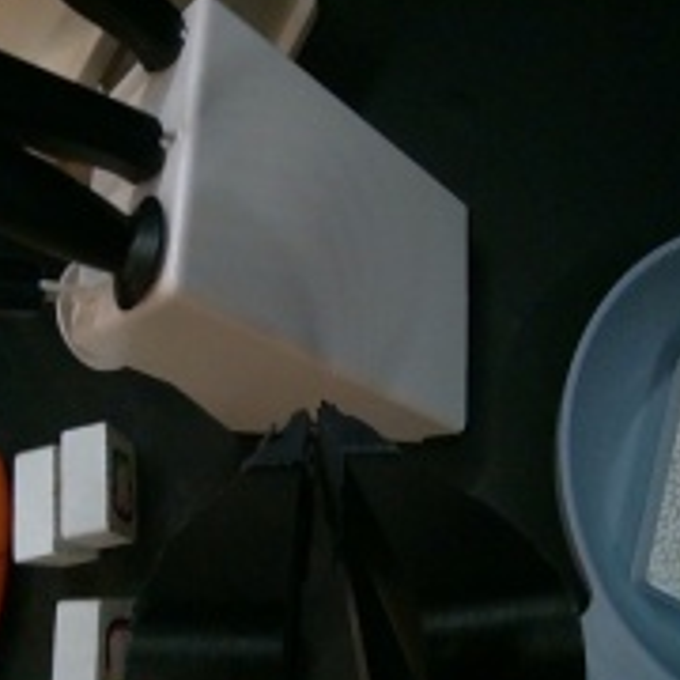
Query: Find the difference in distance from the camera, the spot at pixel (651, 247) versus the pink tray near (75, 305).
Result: I can't find the pink tray in this picture.
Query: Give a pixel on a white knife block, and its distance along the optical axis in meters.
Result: (273, 247), 0.188 m
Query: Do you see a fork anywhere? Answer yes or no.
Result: No.
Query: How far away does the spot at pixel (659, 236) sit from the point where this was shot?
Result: 0.279 m.
